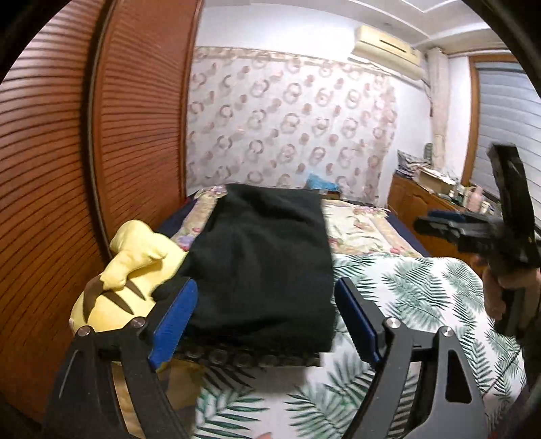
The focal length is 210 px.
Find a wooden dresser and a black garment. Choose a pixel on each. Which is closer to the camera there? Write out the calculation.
Wooden dresser: pixel (410, 202), depth ≈ 177.0 cm
Black garment: pixel (260, 264), depth ≈ 20.8 cm
Comparison: 20.8 < 177.0
Closer: black garment
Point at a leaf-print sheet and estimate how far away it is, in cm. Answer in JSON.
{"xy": [431, 293], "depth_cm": 30.2}
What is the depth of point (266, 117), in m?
1.82
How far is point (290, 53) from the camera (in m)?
1.50
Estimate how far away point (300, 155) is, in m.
2.00
